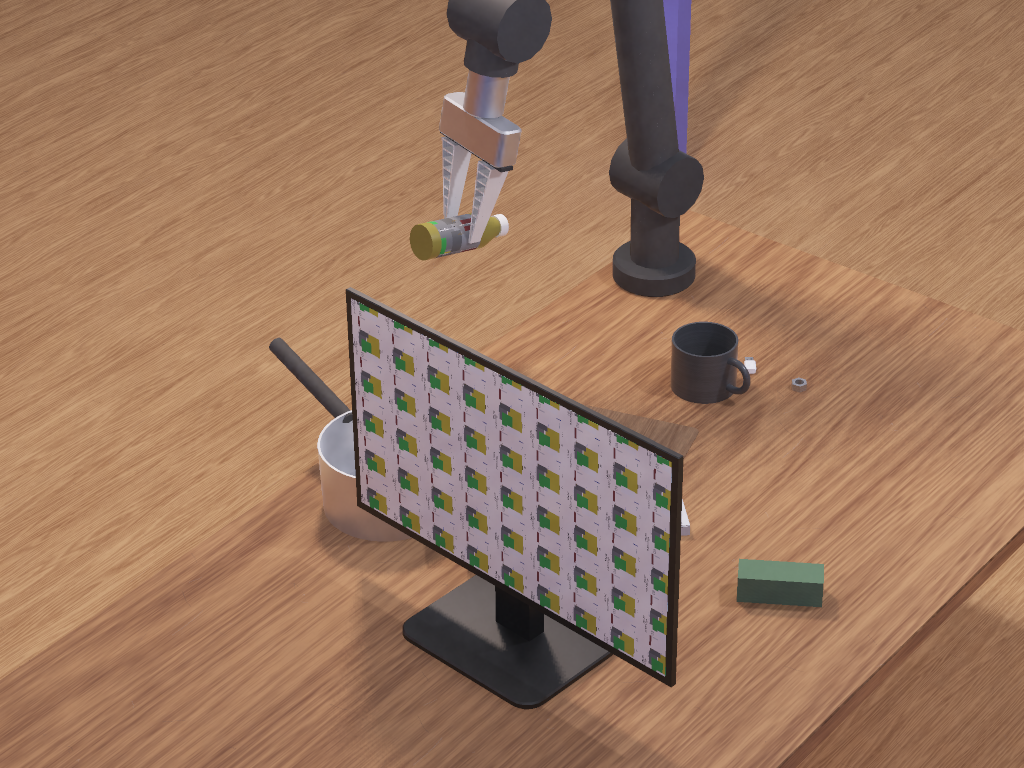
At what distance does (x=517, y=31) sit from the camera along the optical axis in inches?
124.97

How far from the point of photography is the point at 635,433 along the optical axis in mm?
2658

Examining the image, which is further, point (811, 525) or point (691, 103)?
point (691, 103)

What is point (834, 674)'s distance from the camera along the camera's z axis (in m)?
2.922

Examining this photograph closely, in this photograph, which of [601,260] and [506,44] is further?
[601,260]

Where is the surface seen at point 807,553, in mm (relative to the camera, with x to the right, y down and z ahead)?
(367, 210, 3115)

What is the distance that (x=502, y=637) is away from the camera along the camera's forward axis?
116.86 inches

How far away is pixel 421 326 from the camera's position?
2.840 meters

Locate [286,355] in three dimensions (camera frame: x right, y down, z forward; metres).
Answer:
(-0.295, -0.037, 3.286)

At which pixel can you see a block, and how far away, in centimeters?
(780,582), 301.2 centimeters

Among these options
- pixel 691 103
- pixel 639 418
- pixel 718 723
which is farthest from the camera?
pixel 691 103

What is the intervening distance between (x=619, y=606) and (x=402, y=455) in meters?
0.345

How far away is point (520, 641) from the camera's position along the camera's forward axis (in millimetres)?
2962

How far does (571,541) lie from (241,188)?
2555 millimetres

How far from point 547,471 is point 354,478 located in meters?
0.389

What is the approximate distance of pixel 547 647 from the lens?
295.2 centimetres

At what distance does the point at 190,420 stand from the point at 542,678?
5.677 feet

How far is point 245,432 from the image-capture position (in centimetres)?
446.7

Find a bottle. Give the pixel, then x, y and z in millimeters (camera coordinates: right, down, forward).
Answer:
[452, 236], at (-79, -195, 3322)
